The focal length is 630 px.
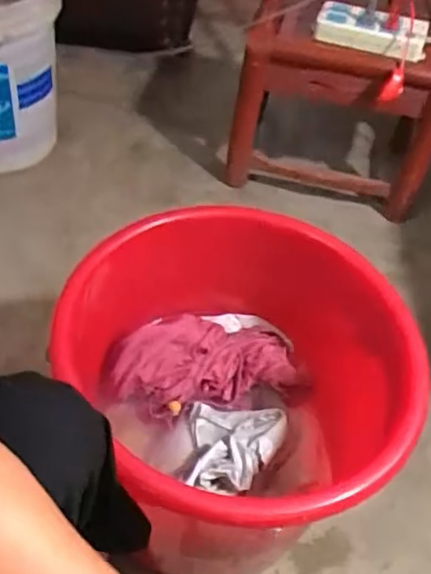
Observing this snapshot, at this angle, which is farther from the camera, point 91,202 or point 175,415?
point 91,202

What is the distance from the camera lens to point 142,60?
1418mm

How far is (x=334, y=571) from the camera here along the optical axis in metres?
0.803

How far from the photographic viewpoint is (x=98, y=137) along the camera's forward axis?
133.9cm

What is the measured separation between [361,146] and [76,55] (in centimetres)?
69.5

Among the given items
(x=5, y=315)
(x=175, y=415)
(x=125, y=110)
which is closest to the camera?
(x=175, y=415)

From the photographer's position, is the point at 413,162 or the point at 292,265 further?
the point at 413,162

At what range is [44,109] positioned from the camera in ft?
3.843

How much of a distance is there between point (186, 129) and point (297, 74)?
35.5 centimetres

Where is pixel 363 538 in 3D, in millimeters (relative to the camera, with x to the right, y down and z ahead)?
(197, 335, 840)

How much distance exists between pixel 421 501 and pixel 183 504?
528mm

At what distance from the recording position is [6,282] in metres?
1.063

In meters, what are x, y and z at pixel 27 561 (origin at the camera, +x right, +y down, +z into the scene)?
(-0.104, 0.152, 0.337)

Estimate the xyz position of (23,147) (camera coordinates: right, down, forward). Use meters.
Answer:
(-0.369, -0.268, 1.197)

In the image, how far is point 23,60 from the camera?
42.24 inches

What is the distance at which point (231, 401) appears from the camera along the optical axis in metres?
0.740

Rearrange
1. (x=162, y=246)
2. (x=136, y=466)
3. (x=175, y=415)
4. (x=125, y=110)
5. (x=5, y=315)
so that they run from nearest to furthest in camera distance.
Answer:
(x=136, y=466) < (x=175, y=415) < (x=162, y=246) < (x=5, y=315) < (x=125, y=110)

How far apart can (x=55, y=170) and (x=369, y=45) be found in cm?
64.1

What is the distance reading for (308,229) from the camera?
2.343 feet

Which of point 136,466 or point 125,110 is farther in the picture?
point 125,110

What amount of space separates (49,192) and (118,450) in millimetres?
843

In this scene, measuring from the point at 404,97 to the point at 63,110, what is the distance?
0.722m

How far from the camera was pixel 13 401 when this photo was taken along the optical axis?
1.410 feet
